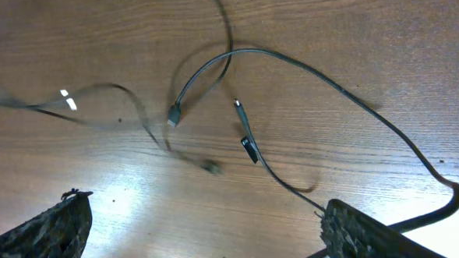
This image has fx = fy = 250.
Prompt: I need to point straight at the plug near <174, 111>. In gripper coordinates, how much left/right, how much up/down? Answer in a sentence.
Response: Move the gripper 1.9 inches to the left and 2.4 inches down.

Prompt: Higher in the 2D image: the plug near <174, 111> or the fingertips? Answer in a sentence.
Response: In the 2D image, the plug near <174, 111> appears higher than the fingertips.

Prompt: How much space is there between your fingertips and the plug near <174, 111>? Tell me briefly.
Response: 9.9 inches.

